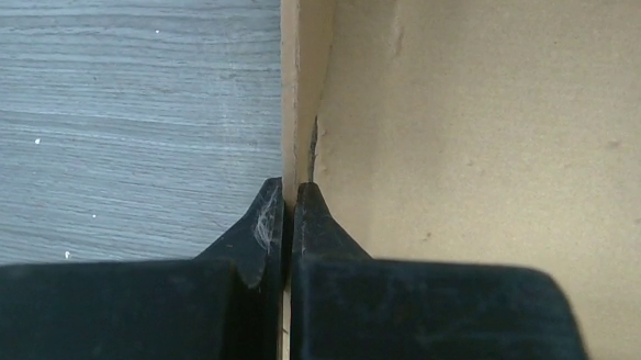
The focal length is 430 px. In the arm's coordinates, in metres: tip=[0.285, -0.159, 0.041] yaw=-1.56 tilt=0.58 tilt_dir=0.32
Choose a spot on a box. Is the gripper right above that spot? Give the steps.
Box: at (461, 9)
Where the gripper would land: (299, 155)
Offset right in the picture ≈ 0.056 m
Offset up in the picture ≈ 0.059 m
Picture right, in the arm's axes = (cos(yaw), sin(yaw)) = (cos(-1.56), sin(-1.56)) = (0.011, -1.000)
Picture up, in the arm's axes = (-sin(yaw), cos(yaw)) = (1.000, 0.011)
Move = offset right × picture right + offset up × picture up = 0.056 × (0.011, -1.000) + 0.059 × (1.000, 0.011) = (0.060, -0.055) m
Goal = tip + move = (0.285, -0.159) + (0.060, -0.055) = (0.345, -0.214) m
Length of the move = √(0.060² + (-0.055)²) = 0.081 m
Lined up (within 0.02 m)? 0.081 ≥ 0.02, so no
